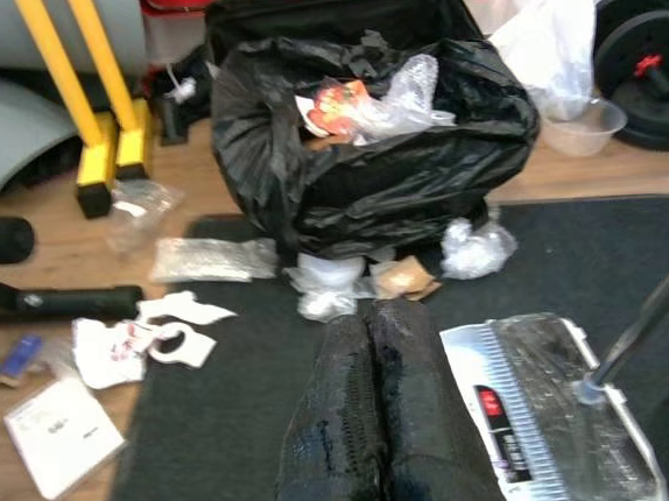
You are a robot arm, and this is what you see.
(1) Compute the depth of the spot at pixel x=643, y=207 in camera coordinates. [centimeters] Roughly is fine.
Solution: 88 centimeters.
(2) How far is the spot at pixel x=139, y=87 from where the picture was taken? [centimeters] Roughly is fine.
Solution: 119 centimeters.
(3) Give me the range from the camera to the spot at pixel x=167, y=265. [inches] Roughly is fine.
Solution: 32 inches.
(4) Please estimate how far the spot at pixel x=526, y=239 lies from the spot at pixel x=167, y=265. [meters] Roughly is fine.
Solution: 0.62 meters.
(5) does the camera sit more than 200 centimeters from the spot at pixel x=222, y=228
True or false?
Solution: False.
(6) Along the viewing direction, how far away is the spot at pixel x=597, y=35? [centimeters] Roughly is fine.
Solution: 117 centimeters.
